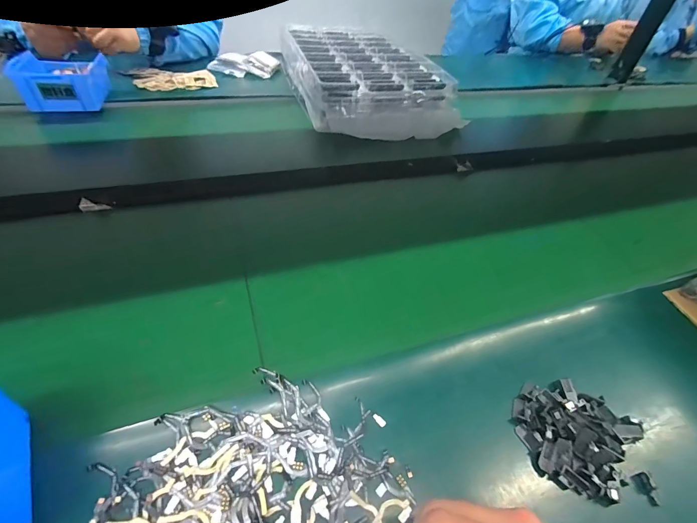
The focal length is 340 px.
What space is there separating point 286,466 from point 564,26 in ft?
4.854

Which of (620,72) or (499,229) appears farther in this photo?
(620,72)

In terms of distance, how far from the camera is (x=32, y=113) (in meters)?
0.600

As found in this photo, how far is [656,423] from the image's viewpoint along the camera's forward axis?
0.996 ft

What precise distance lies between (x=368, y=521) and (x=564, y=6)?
1576 mm

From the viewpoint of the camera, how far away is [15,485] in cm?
20.9

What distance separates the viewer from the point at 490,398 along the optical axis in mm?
305

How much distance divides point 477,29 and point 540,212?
1376mm

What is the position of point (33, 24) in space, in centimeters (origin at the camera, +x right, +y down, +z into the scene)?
(-60.2, -45.2, 64.8)

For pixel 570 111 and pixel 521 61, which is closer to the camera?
pixel 570 111

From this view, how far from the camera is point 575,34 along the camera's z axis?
3.745 feet

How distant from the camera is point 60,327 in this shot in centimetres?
35.2

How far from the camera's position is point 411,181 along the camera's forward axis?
0.601 m

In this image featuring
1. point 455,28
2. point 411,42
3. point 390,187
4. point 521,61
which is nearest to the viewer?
point 390,187

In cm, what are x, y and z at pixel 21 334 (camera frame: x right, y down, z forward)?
(-31.7, 7.1, 32.8)

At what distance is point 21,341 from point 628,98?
4.821 ft

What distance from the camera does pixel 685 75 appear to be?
141.8cm

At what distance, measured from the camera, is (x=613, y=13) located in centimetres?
121.3

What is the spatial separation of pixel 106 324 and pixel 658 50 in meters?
1.969

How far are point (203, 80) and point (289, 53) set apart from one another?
220 millimetres

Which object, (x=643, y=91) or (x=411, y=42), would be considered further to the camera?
(x=411, y=42)

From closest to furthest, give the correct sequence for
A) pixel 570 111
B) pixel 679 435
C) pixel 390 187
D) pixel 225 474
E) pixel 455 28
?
pixel 225 474 → pixel 679 435 → pixel 390 187 → pixel 570 111 → pixel 455 28

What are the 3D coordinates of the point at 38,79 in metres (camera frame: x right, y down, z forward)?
(-0.517, -0.303, 0.565)
